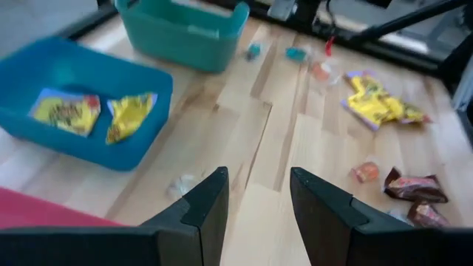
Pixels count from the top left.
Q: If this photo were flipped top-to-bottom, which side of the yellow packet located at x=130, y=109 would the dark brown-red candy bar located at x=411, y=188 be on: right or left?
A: right
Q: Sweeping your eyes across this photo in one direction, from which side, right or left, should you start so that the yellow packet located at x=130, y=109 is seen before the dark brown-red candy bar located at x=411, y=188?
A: left
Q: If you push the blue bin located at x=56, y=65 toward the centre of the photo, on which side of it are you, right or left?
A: left
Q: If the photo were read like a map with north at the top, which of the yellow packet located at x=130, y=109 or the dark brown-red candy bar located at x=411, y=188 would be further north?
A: the yellow packet
